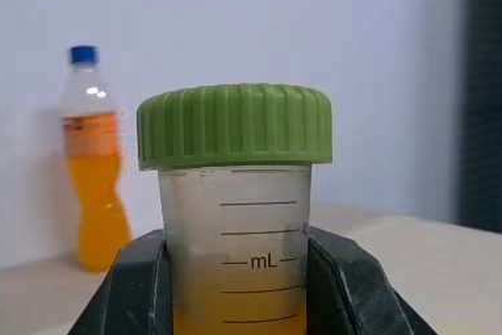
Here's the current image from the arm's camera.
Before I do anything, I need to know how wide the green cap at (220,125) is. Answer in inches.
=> Best guess: 0.5 inches.
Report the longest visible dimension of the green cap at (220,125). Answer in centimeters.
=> Roughly 3.2 centimeters at its longest.
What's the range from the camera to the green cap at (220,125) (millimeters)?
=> About 79 millimeters.
